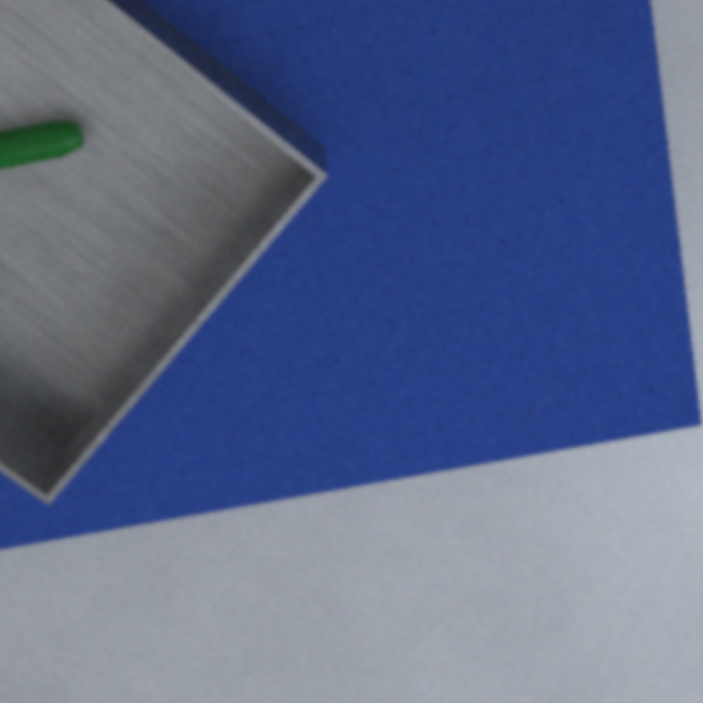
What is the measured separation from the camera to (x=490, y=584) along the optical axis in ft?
1.488

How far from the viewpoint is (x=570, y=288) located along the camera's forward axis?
1.340ft

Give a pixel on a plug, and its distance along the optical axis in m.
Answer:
(17, 148), 0.369 m

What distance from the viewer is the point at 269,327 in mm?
410

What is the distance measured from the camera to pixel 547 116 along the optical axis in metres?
0.386

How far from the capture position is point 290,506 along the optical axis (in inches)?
17.29

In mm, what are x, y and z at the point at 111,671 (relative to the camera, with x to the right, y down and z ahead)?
(-91, 121, 463)

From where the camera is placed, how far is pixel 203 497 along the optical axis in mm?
433

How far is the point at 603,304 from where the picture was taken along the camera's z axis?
411 mm

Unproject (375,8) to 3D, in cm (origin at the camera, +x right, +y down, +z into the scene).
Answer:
(0.8, -10.8, 37.1)

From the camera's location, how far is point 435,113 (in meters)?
0.384
